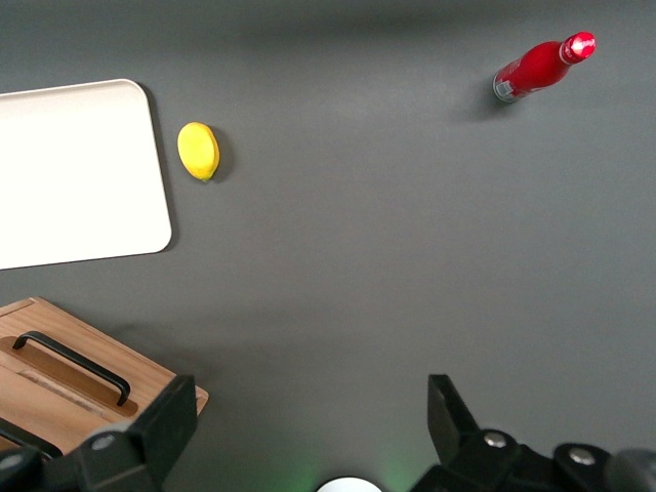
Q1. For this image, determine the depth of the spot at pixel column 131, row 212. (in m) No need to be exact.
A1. 0.64

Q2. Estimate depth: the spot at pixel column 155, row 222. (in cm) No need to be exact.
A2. 64

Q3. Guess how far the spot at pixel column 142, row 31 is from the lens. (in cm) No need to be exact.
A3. 59

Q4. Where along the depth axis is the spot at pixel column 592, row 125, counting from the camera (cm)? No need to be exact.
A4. 61

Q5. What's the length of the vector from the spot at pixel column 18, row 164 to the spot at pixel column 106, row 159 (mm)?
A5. 142

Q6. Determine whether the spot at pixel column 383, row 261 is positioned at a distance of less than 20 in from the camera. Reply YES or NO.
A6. NO.

